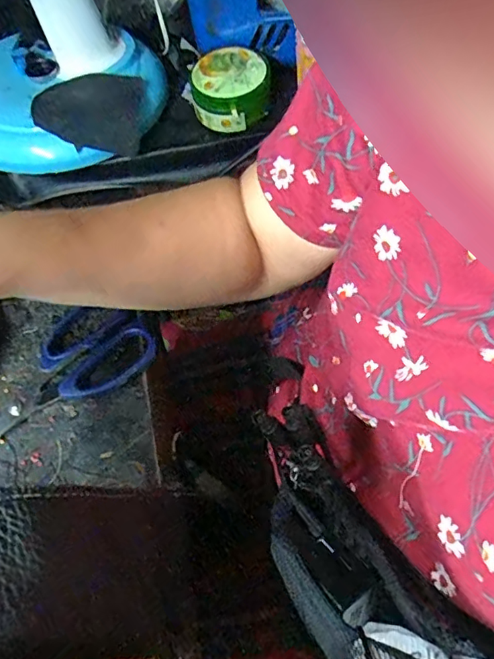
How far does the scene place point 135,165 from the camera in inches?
26.01

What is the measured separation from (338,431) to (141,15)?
2.340ft

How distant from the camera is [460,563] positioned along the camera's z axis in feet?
0.814

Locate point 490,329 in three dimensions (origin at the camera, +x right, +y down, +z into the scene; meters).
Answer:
(0.100, 0.000, 0.205)

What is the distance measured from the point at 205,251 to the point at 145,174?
0.376 m

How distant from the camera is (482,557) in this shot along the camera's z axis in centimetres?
23.3

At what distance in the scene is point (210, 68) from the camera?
636mm

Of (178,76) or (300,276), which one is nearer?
(300,276)

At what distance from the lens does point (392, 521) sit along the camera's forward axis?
0.311 m

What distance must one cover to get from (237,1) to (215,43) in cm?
6.5

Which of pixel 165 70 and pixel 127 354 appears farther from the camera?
pixel 165 70

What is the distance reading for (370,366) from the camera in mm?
293

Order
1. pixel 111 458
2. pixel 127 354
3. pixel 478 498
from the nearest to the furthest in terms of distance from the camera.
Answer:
pixel 478 498 → pixel 111 458 → pixel 127 354

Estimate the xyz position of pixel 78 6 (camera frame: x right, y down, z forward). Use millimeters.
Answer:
(-220, -422, 654)

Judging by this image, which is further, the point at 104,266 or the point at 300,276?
the point at 300,276

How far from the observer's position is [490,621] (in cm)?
24.3

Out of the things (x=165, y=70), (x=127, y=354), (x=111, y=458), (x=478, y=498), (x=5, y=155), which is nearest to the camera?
(x=478, y=498)

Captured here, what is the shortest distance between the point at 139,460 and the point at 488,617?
224mm

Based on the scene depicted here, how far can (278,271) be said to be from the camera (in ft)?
1.233

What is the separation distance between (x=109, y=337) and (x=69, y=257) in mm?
118

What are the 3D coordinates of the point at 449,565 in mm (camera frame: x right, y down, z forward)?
(105, 123, 261)

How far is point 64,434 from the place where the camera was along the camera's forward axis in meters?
0.360

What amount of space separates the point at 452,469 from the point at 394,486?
59 mm
